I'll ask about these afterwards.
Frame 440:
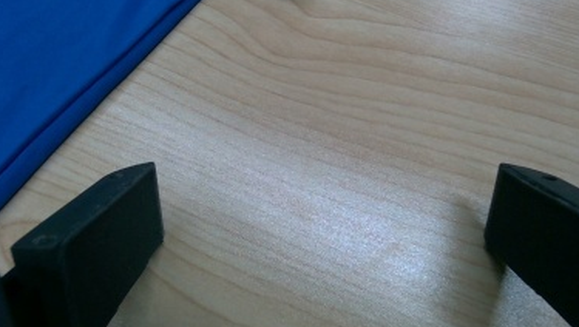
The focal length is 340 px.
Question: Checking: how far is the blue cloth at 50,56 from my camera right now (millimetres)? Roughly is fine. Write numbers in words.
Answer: One hundred twenty-six millimetres

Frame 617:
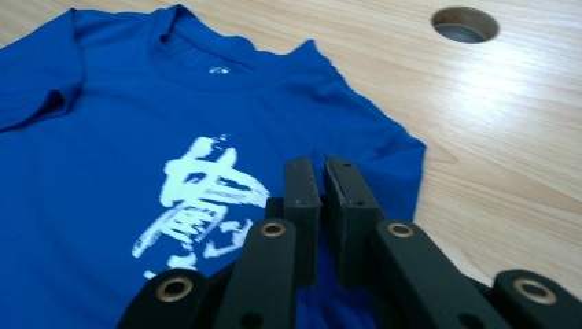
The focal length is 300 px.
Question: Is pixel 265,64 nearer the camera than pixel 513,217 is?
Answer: No

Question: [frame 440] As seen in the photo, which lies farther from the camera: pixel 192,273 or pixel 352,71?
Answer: Pixel 352,71

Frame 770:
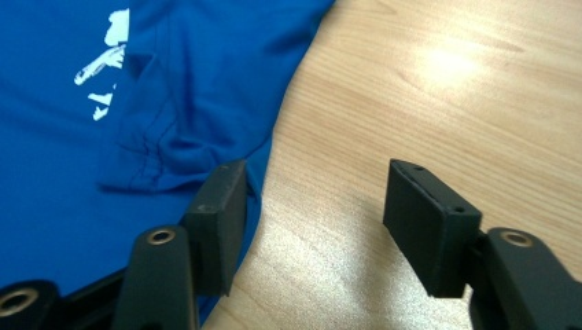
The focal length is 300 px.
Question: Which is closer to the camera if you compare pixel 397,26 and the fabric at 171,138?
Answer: The fabric at 171,138

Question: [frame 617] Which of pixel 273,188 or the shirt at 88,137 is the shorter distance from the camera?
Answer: Pixel 273,188

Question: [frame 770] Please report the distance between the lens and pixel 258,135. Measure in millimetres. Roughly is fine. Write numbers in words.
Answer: One hundred twenty-two millimetres

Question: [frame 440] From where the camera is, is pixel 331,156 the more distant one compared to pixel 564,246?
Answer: Yes

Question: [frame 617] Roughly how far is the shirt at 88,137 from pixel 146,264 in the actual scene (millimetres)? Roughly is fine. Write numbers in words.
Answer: Ninety-nine millimetres

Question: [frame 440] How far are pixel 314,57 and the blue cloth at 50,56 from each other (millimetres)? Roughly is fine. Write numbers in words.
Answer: One hundred millimetres

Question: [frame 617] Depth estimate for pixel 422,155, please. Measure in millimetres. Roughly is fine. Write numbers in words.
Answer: One hundred sixty-four millimetres

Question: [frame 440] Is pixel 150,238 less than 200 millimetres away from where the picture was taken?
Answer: Yes

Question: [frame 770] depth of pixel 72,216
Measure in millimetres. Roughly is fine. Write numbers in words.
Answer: One hundred eight millimetres

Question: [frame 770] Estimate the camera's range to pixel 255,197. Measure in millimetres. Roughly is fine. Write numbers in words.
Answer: One hundred six millimetres

